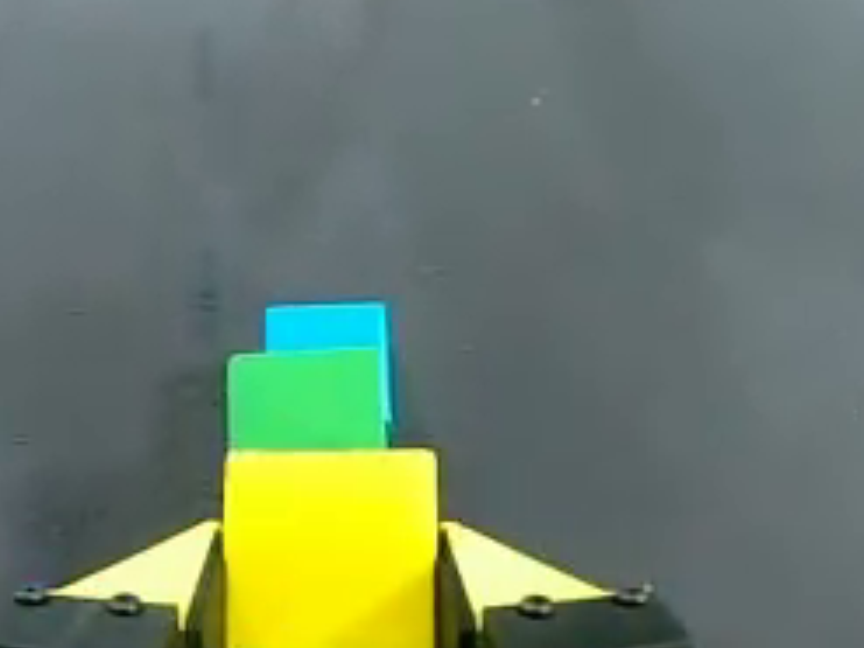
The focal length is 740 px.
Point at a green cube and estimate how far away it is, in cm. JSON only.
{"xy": [313, 397], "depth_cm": 14.2}
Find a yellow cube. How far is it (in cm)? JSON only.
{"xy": [330, 534], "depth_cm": 10.4}
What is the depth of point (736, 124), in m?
0.232
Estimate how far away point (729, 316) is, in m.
0.202
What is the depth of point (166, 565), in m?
0.092
